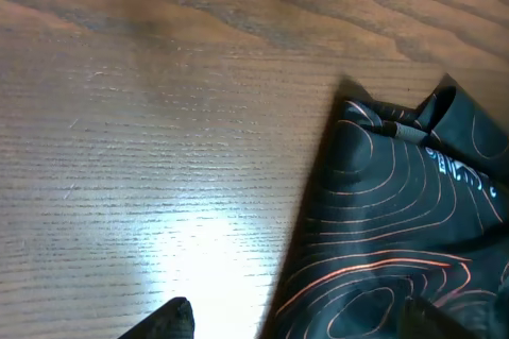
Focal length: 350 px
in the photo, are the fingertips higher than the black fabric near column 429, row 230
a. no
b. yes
a.
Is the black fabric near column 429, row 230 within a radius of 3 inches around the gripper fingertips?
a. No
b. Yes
a.
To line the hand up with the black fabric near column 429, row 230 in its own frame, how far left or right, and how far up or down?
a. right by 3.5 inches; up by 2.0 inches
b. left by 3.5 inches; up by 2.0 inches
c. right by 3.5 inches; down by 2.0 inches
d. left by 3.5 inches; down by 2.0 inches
c.
